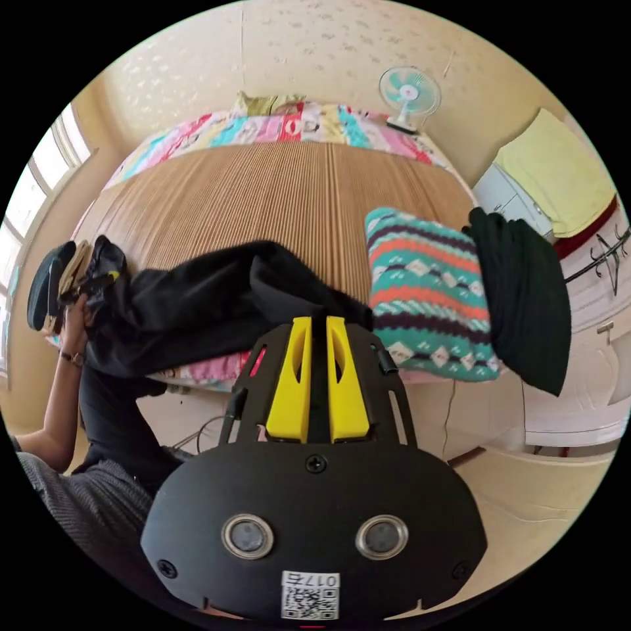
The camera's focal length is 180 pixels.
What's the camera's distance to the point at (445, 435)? Maybe 76.2 cm.
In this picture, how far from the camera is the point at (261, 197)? Approximately 40.9 cm.
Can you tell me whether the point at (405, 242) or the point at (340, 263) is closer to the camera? The point at (405, 242).
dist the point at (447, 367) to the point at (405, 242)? Just about 21.7 cm.
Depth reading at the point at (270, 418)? About 6.2 cm from the camera.
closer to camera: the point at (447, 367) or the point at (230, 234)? the point at (447, 367)
